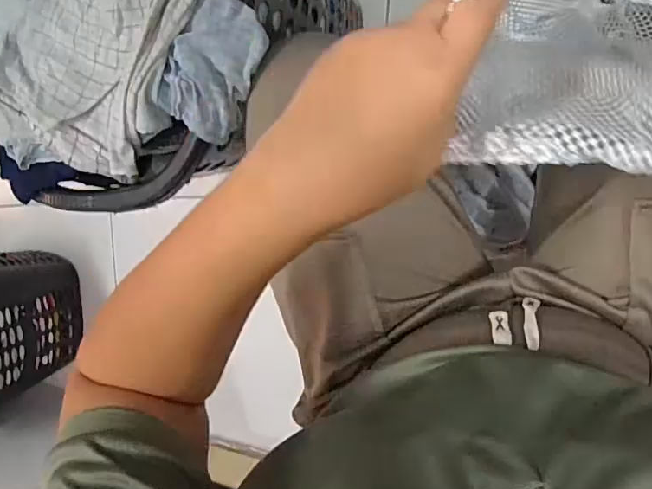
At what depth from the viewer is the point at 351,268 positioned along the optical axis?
39.7 centimetres

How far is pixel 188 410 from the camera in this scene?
28.7 cm

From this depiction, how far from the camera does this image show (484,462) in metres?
0.232

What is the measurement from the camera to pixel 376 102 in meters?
0.205
